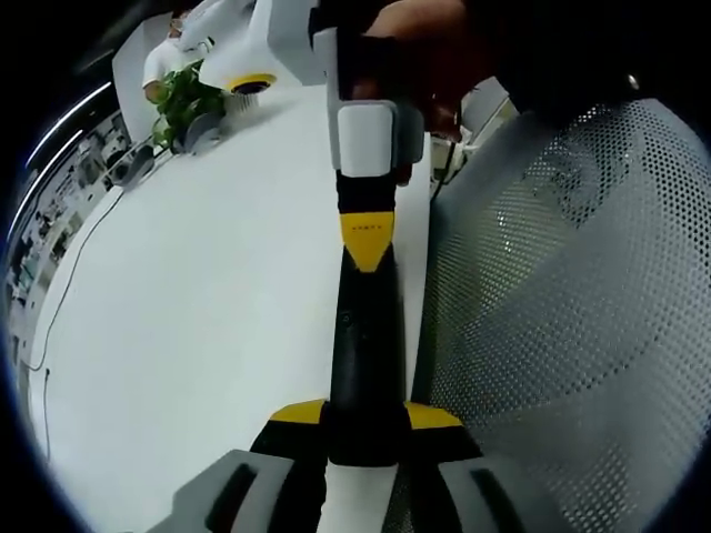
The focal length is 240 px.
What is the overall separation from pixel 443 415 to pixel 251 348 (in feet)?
0.398

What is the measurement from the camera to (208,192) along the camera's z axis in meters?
0.245

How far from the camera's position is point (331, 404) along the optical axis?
0.105 meters

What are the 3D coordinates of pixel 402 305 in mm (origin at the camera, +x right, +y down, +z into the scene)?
(24, 14, 156)

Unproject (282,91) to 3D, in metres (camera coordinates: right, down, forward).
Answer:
(-0.364, -0.833, 0.701)

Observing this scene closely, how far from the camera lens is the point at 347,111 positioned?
0.215 feet

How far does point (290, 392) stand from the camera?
12.3 centimetres

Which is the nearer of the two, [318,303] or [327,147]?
[318,303]

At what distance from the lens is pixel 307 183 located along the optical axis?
0.236 m

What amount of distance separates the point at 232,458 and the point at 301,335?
96mm

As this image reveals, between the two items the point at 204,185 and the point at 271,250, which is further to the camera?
the point at 204,185

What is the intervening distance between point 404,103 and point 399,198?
0.149 m

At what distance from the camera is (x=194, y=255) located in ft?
0.598

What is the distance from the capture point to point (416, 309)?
6.06 inches

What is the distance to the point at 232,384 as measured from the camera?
0.123 m

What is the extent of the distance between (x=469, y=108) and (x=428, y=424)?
1192 millimetres

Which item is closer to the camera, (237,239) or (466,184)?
(466,184)

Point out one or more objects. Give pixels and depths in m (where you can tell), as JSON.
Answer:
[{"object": "plant", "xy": [183, 98]}, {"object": "remote", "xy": [364, 366], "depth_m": 0.113}, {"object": "grey mesh chair", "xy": [579, 300]}, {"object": "desk", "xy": [200, 300], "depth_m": 0.156}]
